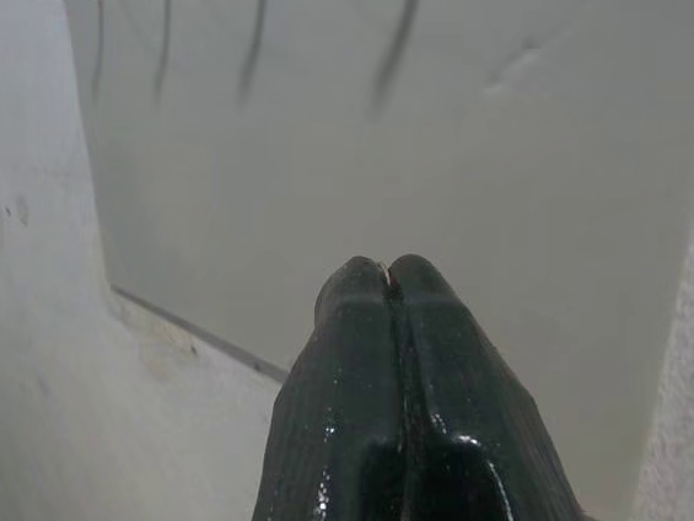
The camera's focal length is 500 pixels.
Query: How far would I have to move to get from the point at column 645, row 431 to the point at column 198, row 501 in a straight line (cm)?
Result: 26.4 cm
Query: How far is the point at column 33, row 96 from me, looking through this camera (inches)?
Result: 12.2 in
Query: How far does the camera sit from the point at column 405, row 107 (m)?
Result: 0.136 m
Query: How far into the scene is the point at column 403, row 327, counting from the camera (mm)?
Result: 71 mm
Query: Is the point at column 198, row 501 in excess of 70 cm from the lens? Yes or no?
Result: No
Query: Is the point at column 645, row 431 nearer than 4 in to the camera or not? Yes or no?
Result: No
